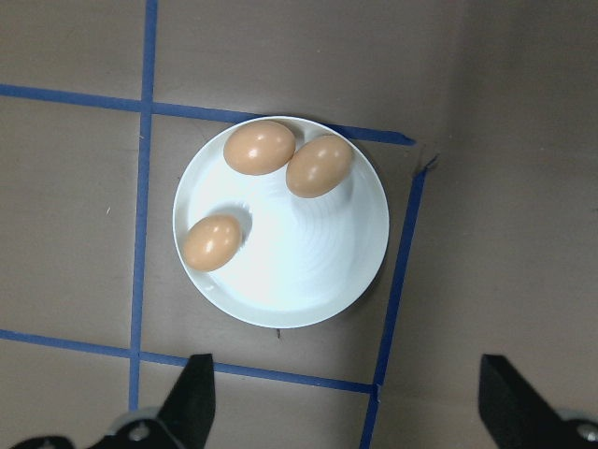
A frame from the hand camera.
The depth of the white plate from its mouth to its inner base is 0.5 inches.
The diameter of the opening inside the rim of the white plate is 6.9 inches.
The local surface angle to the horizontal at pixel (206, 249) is 7 deg.
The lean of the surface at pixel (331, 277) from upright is 84 deg.
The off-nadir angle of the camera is 14 deg.
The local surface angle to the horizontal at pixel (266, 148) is 11 deg.
